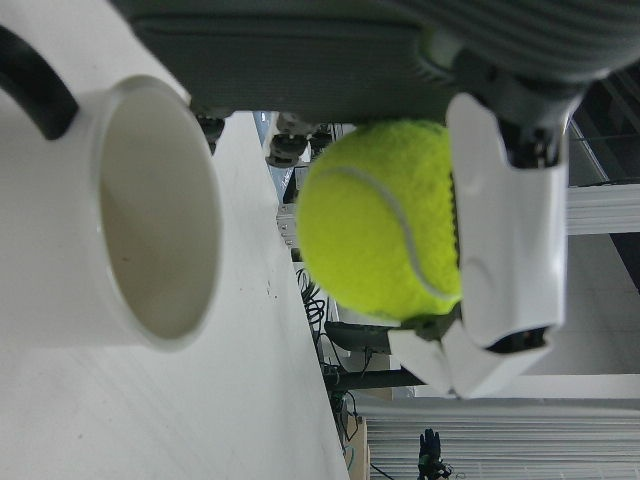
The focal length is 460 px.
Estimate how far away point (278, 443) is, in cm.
62.3
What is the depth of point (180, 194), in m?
0.198
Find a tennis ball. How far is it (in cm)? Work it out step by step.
Pixel: (380, 220)
Endpoints: (368, 124), (383, 319)
Size in pixels = √((383 − 368)² + (319 − 124)²) = 196 px
True size ≈ 4.9 cm
Depth = focal length × true size / size in pixels = 460 × 4.9 / 196 = 11.5 cm
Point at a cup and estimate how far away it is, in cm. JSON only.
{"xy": [131, 216], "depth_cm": 20.0}
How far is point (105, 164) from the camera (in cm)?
18.9
